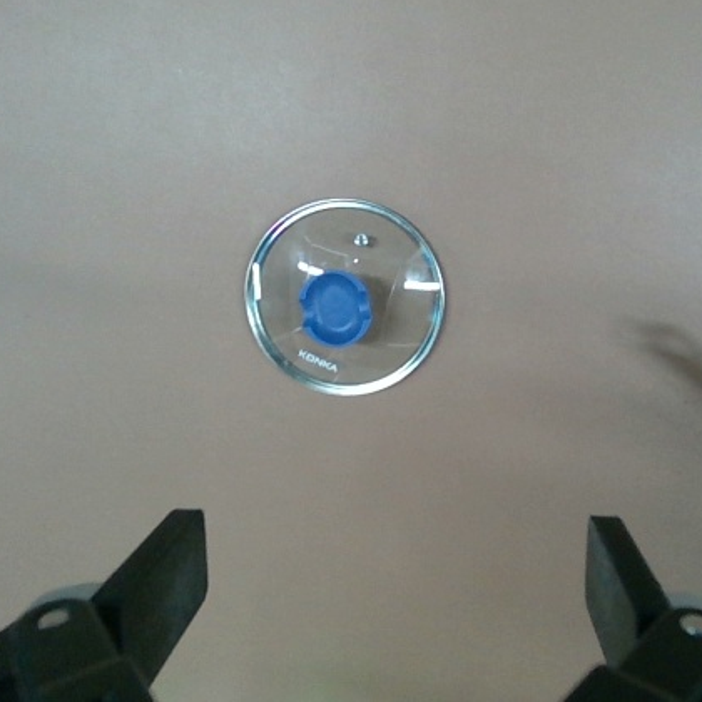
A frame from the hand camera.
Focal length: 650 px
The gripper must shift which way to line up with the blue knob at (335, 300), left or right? left
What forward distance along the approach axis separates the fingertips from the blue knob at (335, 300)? 35.6 centimeters
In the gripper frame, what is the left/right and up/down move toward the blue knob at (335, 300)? 7.2 centimeters left, 3.8 centimeters up
